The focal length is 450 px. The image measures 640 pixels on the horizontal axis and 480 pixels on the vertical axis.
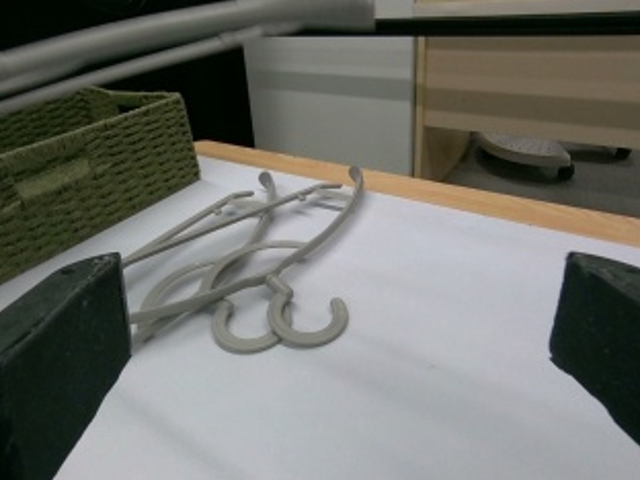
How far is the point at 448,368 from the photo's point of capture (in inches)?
12.20

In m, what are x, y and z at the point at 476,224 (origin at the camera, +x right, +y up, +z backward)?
(0.159, 0.016, -0.462)

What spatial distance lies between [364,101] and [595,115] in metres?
0.74

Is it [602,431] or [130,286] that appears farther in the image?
[130,286]

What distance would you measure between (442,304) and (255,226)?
226mm

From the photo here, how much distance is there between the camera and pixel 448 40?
140.6cm

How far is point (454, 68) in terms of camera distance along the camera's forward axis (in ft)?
4.73

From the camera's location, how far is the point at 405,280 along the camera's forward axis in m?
0.40

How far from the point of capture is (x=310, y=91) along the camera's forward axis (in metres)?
1.76

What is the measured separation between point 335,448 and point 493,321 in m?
0.16

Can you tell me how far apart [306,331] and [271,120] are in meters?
1.72

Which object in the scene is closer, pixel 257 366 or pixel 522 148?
pixel 257 366

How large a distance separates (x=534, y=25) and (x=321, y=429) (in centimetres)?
97.3

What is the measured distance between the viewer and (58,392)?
67 mm

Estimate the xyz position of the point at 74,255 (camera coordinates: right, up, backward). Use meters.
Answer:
(-0.268, -0.017, -0.473)

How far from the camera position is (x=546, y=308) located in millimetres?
352

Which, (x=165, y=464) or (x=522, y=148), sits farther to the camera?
(x=522, y=148)

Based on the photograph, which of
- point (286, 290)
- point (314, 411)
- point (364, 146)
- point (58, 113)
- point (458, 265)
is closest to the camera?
point (314, 411)

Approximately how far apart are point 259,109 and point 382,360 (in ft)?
5.88

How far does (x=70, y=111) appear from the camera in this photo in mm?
657

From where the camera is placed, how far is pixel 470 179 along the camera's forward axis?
1.92 m

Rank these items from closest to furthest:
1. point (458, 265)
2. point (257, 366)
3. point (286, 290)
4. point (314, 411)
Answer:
point (314, 411) < point (257, 366) < point (286, 290) < point (458, 265)

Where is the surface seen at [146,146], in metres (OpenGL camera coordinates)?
(-0.214, 0.115, -0.539)
